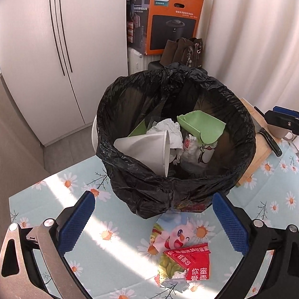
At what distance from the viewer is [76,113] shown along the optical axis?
3.919ft

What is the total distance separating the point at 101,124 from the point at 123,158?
6.7cm

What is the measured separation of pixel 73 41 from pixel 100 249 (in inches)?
45.29

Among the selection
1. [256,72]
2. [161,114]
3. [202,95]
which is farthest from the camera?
[256,72]

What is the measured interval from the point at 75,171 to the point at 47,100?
98.4 centimetres

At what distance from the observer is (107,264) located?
21.5cm

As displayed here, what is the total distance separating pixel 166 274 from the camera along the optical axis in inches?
7.39

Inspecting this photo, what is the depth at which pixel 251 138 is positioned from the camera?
0.172 metres

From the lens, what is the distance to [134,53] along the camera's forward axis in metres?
0.962

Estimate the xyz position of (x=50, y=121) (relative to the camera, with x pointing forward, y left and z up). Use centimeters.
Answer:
(107.6, 89.0, 25.7)

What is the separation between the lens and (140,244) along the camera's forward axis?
0.806 ft

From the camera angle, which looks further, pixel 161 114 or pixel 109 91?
pixel 161 114

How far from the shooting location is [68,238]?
64mm

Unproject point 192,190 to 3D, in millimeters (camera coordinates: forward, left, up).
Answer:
(137, -43, -41)

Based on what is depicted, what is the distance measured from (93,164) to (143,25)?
2.996ft

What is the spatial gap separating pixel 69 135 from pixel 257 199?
154.0 centimetres

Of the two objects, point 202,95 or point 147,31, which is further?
point 147,31

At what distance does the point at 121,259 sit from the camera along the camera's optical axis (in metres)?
0.226

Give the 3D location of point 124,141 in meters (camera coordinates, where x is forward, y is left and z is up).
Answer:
(0.236, 0.041, 0.013)

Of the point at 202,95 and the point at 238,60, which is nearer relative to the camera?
the point at 202,95

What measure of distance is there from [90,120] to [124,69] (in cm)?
58.8

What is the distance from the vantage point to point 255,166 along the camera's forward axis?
1.106 feet

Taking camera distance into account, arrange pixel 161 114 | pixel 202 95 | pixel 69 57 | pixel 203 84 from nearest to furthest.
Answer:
pixel 203 84
pixel 202 95
pixel 161 114
pixel 69 57
